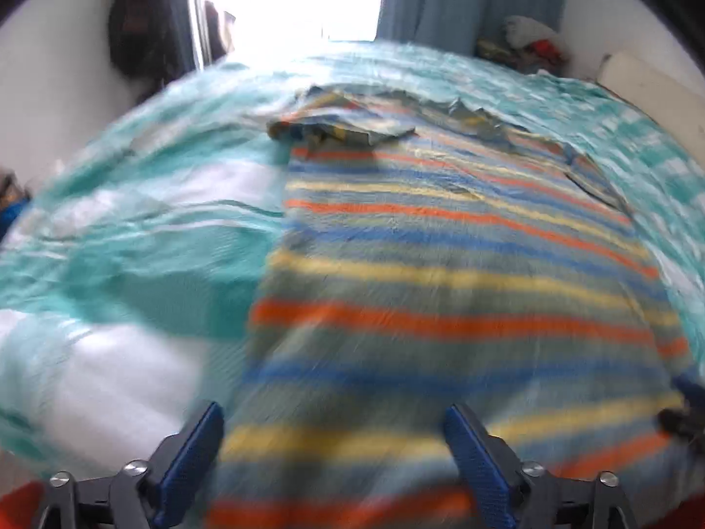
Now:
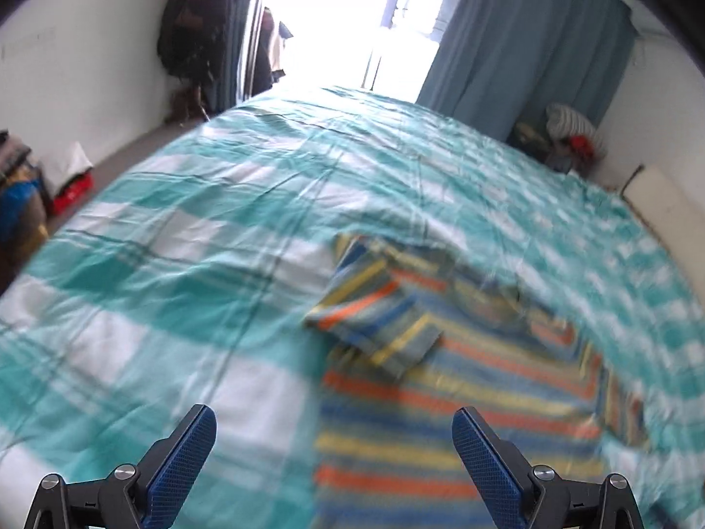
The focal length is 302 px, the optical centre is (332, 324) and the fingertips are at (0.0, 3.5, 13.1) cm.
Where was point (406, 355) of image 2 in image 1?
[376, 133]
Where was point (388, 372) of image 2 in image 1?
[357, 138]
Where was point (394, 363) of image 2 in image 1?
[363, 137]
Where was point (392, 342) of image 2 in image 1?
[358, 125]
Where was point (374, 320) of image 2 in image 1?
[336, 114]
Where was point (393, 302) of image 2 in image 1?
[356, 112]
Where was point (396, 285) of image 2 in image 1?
[358, 106]
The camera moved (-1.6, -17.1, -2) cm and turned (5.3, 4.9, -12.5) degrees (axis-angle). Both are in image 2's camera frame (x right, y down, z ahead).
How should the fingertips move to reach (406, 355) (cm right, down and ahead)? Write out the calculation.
In image 1: (376, 133)
Lens distortion: too large to triangulate
Estimated depth: about 27.3 cm
Right of the camera: about 6.9 cm
Down from the camera: about 2.9 cm
Offset = (right, down, depth) - fingertips = (6.9, 2.9, 27.3) - (0.0, 3.5, 13.1) = (6.9, -0.6, 14.2) cm
Is that point where the fingertips would close? no
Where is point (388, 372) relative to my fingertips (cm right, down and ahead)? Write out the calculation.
In image 1: (357, 138)
Lens distortion: too large to triangulate
Estimated depth: about 26.4 cm
Right of the camera: about 5.0 cm
Down from the camera: about 4.4 cm
Offset = (right, down, depth) - fingertips = (5.0, 4.4, 26.4) - (0.0, 3.5, 13.1) = (5.0, 0.9, 13.3) cm
Is that point where the fingertips would close? no
